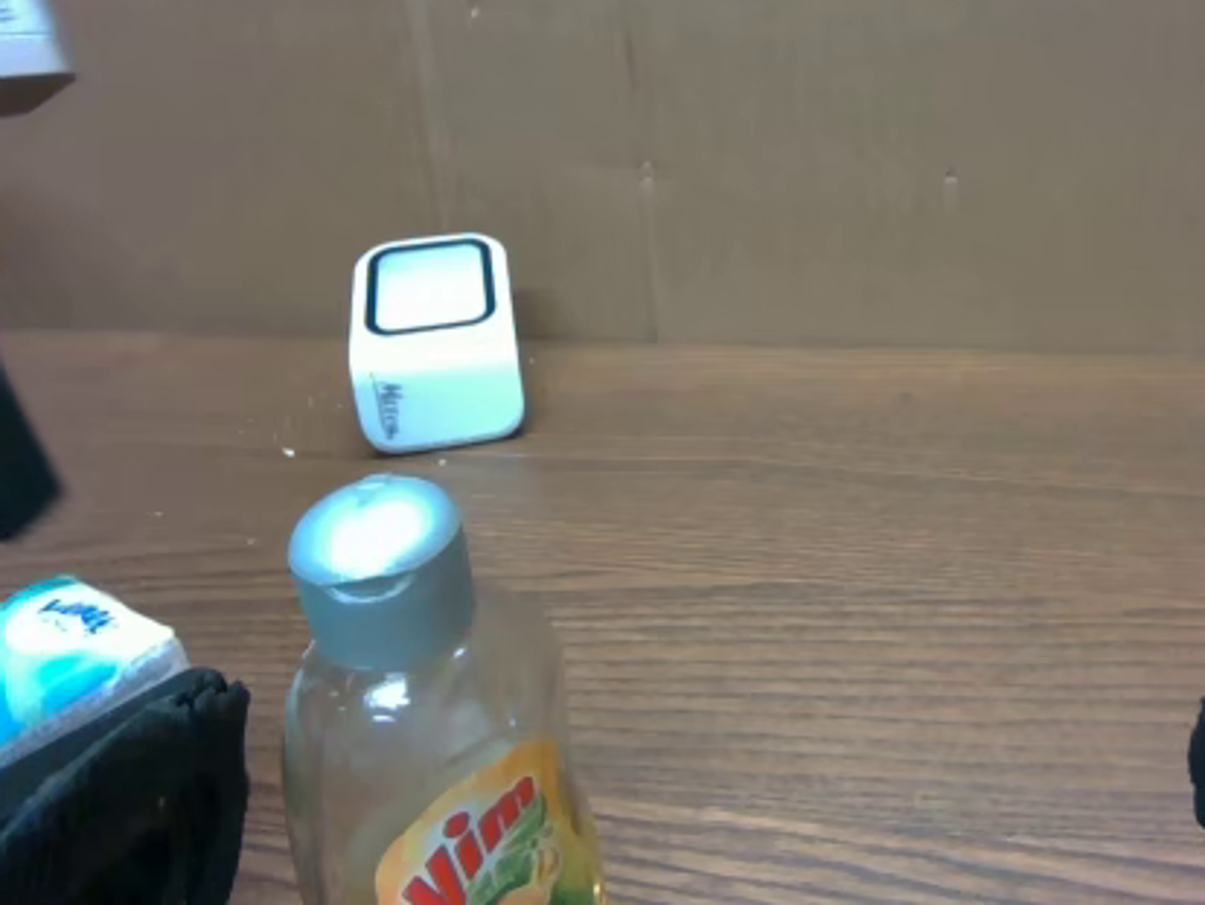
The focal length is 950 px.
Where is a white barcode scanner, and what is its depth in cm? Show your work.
Location: (438, 382)
Endpoints: (351, 353), (513, 333)
Size in the image = √((513 - 351)² + (353 - 333)²) = 163 px
Physical size ≈ 8.6 cm
Distance from the camera = focal length × physical size / size in the image = 950 × 8.6 / 163 = 50.1 cm
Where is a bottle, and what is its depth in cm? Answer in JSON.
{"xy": [438, 813], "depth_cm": 17.8}
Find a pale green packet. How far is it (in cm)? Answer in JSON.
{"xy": [10, 682], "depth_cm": 21.2}
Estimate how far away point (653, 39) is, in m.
0.571
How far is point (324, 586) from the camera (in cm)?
16.8
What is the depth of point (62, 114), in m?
0.666
